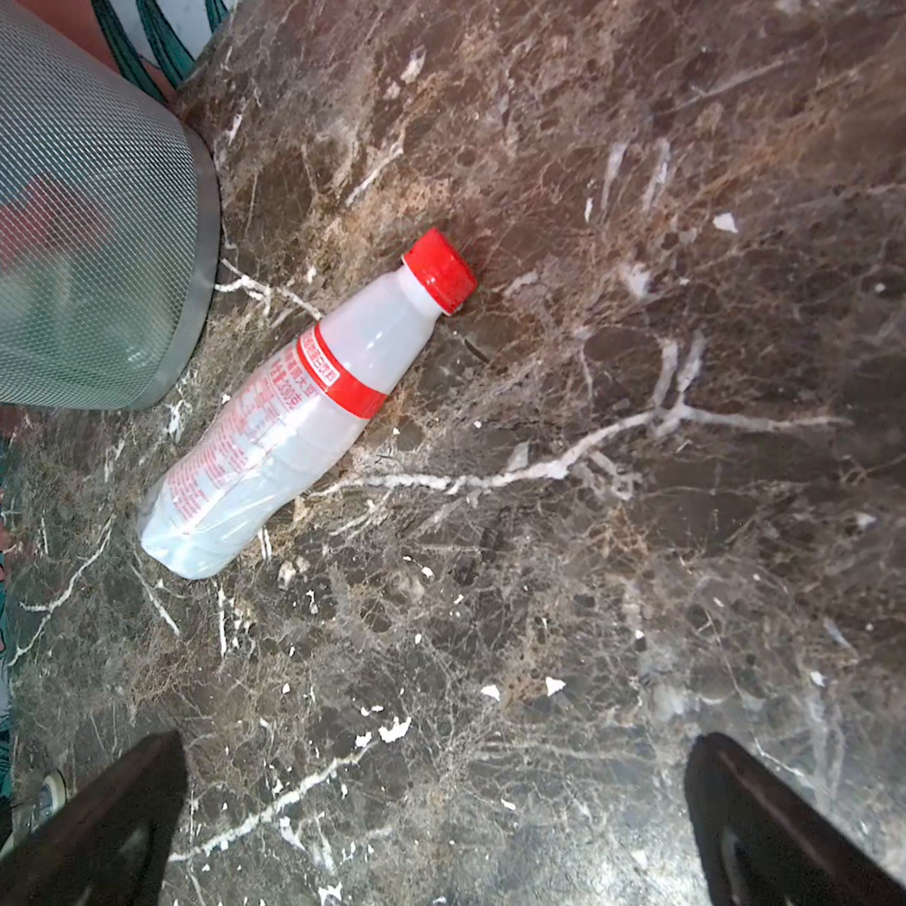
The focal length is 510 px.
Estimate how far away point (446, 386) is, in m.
0.232
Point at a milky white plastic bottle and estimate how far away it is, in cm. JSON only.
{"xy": [285, 429], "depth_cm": 22.2}
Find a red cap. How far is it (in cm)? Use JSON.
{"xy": [431, 259], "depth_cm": 20.4}
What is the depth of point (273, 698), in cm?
29.1
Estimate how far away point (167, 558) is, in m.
0.252
